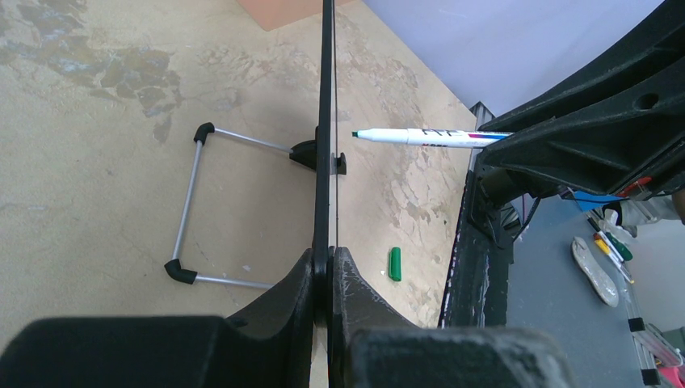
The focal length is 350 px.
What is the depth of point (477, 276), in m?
0.502
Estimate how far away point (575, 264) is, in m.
0.731
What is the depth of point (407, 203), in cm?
49.5
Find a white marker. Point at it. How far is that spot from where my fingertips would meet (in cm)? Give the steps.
Where the fingertips would meet: pixel (329, 256), depth ~ 14.8 cm
White marker: pixel (429, 137), depth ~ 20.2 cm
Ahead = object depth - fingertip depth = 20.2 - 14.8 = 5.4 cm
Right of the fingertips ~ 5.5 cm
Down from the fingertips ~ -6.0 cm
Total distance = sqrt(ahead**2 + right**2 + down**2) = sqrt(5.4**2 + 5.5**2 + (-6.0)**2) = 9.8 cm
